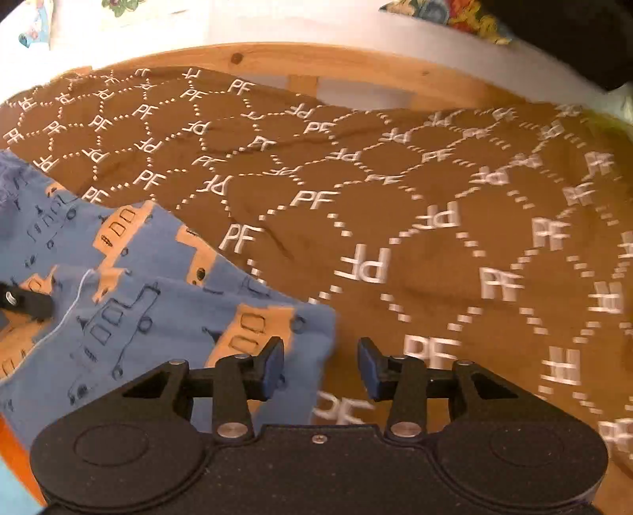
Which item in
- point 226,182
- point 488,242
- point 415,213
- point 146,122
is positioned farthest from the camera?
point 146,122

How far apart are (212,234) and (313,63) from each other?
315 millimetres

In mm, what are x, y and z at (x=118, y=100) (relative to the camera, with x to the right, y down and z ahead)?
(-301, -260, 309)

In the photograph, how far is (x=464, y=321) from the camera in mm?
174

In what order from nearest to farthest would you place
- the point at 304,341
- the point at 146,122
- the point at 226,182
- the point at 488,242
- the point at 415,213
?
the point at 304,341, the point at 488,242, the point at 415,213, the point at 226,182, the point at 146,122

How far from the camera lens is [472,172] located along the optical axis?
0.757 feet

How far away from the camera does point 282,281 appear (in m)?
0.20

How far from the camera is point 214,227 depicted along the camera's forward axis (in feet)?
0.76

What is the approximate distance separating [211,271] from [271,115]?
0.27 metres

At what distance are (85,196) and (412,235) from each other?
333 mm

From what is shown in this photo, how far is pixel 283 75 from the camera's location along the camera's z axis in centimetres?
36.9

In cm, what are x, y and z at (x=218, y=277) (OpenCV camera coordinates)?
(-6.8, 0.2, 19.1)

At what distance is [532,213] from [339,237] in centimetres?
16.3

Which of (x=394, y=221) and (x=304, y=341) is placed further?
(x=394, y=221)

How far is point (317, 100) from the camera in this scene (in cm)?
38.5

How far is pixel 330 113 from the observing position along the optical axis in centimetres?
36.2

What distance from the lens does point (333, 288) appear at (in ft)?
0.65

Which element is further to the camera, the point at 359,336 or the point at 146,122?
the point at 146,122

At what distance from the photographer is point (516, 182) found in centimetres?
21.3

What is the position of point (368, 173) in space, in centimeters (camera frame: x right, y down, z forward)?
(4.6, -9.6, 26.8)

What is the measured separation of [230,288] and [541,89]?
1.921ft

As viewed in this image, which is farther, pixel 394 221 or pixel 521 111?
pixel 521 111

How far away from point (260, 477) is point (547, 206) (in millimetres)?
272
